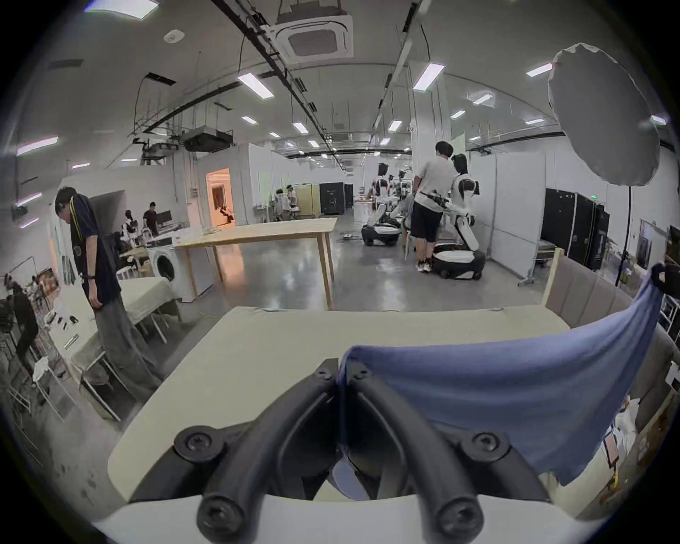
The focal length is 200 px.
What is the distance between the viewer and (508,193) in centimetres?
213.5

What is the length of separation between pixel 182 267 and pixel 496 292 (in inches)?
143.44

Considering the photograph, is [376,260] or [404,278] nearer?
[404,278]

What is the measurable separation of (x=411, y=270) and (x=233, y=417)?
2576 mm

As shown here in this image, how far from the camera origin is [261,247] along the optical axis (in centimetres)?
444.3

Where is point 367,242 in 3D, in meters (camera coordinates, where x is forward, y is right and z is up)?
(3.729, 0.499, 0.568)

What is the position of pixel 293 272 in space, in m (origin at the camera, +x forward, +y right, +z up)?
(2.884, -0.680, 0.007)

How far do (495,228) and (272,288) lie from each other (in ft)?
11.41

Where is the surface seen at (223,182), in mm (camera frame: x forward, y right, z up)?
(6096, -4284, 3311)

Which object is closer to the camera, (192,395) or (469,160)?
(192,395)

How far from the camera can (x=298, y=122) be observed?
17.303 feet

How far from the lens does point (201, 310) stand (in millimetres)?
1907

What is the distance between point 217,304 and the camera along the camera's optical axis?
2042 mm

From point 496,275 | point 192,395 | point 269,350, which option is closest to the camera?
point 192,395

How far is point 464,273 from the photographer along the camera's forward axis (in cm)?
219.4

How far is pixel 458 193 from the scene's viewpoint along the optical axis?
1.98m

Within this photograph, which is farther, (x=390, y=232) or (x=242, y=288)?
(x=390, y=232)

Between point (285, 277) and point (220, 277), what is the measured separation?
958 mm

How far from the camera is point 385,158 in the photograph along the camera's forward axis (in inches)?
260.03

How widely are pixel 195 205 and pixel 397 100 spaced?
25.241 feet

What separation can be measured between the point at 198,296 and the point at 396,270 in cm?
261.6

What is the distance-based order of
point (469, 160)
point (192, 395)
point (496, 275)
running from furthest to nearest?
1. point (469, 160)
2. point (496, 275)
3. point (192, 395)

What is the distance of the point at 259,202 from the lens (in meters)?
6.33
